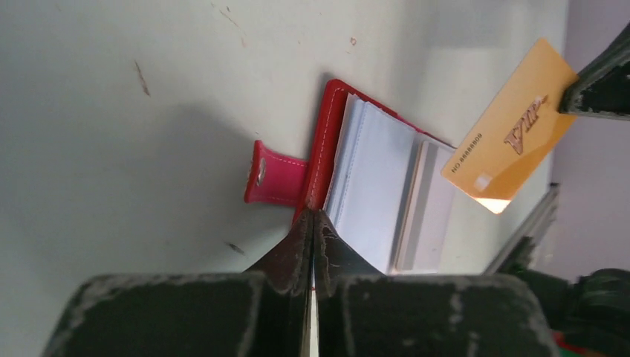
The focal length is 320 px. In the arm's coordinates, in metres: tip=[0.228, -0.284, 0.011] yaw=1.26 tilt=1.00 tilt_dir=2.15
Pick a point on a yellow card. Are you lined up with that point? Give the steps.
Yellow card: pixel (519, 129)
Spot straight below the gripper: (302, 214)
Error right in the image ≈ 0.104 m
Error up in the image ≈ 0.040 m
Image right, in the arm's axes = (cos(yaw), sin(yaw)) = (cos(1.26), sin(1.26)) = (0.306, 0.952)
Image up, in the arm's axes = (-sin(yaw), cos(yaw)) = (-0.952, 0.306)
Move = error right · image right + error up · image up = 0.104 · (0.306, 0.952) + 0.040 · (-0.952, 0.306) = (-0.006, 0.111) m
Target = tip + move = (0.228, -0.284) + (-0.006, 0.111) = (0.222, -0.173) m
Length of the move = √((-0.006)² + 0.111²) = 0.111 m
Lined up (within 0.02 m)? 0.111 ≥ 0.02, so no
